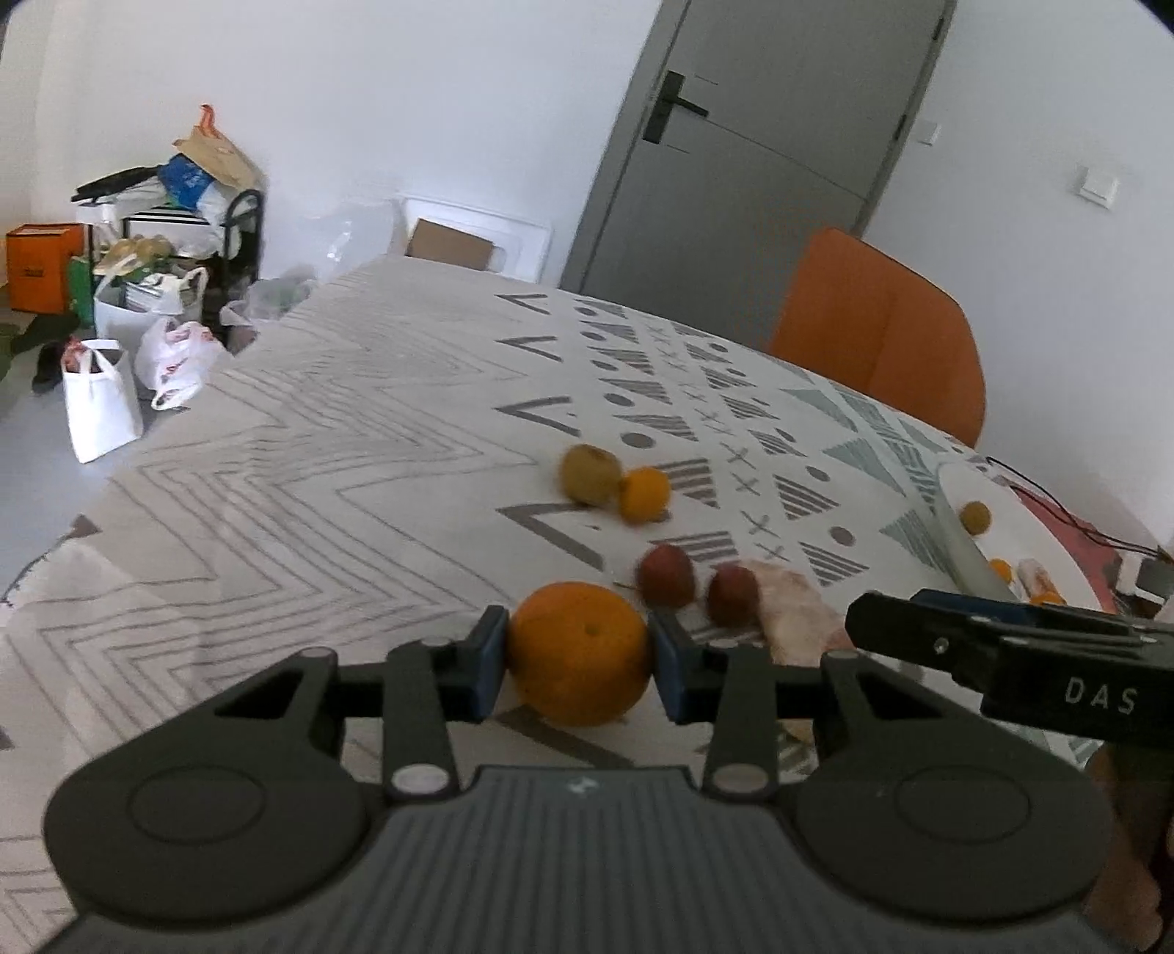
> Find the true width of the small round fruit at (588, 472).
Roughly 28 millimetres.
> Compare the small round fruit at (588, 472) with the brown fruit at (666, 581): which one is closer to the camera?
The brown fruit.
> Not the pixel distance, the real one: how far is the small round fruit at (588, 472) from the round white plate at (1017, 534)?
Roughly 398 millimetres.
